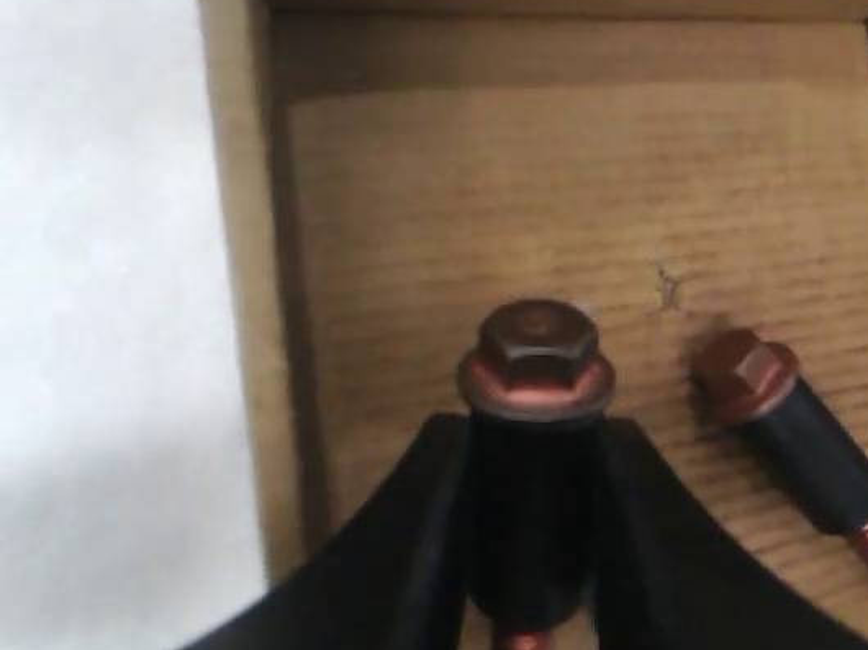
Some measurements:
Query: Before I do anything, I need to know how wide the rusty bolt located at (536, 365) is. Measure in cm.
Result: About 2cm.
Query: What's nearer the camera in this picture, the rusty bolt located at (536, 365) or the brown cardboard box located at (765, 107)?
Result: The rusty bolt.
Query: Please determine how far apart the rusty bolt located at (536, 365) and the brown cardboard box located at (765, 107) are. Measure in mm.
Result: About 100mm.
